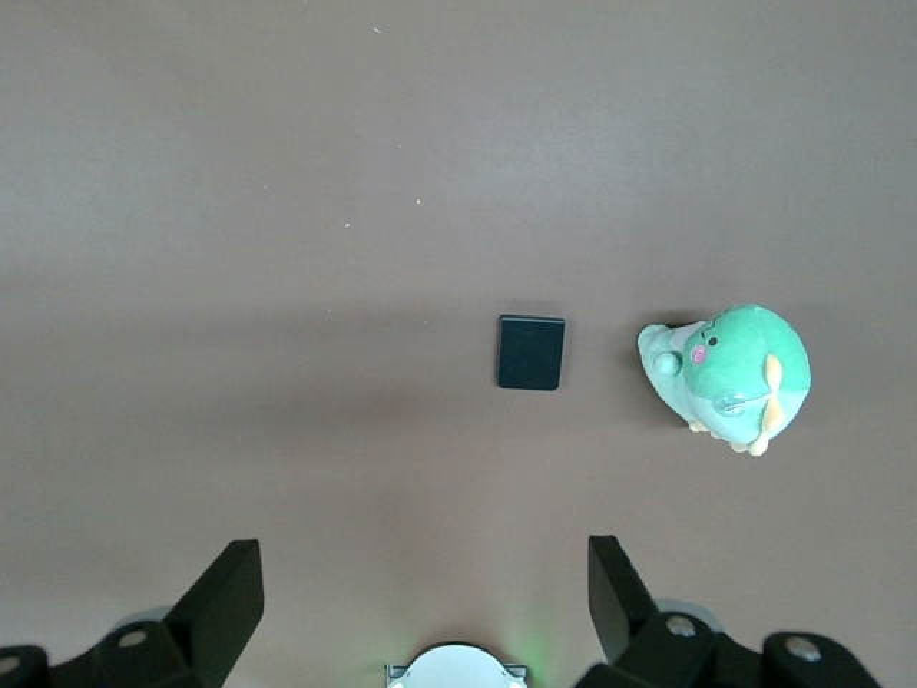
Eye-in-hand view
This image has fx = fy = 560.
<question>distance gripper fingertips→the plush? Measure in millimetres. No need to be exact.</question>
<answer>Roughly 388 mm.</answer>
